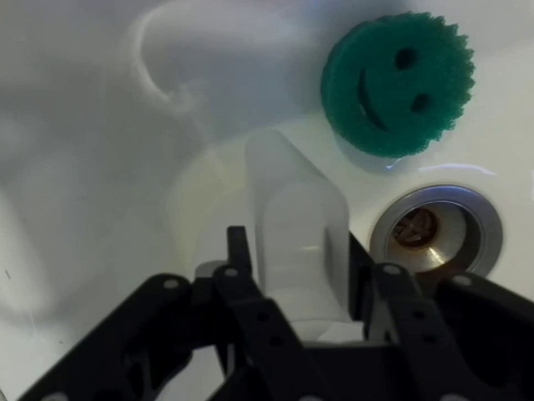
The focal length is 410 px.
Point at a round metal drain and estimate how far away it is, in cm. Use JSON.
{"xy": [438, 235], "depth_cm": 38.5}
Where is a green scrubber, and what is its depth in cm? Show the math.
Pixel: (396, 79)
Opposite edges: (321, 87), (474, 83)
Size in pixels = √((474 - 321)² + (87 - 83)²) = 153 px
Real size ≈ 10.2 cm
Distance = focal length × real size / size in pixels = 410 × 10.2 / 153 = 27.3 cm
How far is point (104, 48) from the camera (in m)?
0.291
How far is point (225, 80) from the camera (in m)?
0.322
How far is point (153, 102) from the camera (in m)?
0.325
